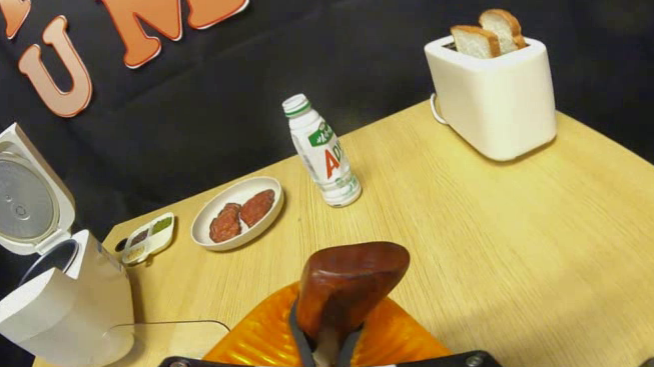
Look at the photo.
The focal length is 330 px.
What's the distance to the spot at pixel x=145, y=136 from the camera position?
79.3 centimetres
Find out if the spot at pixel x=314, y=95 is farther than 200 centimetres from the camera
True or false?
False
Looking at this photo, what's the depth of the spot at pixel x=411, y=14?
61.9 centimetres
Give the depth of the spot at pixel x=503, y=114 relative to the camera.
34.2 centimetres
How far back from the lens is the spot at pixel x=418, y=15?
61.9 centimetres
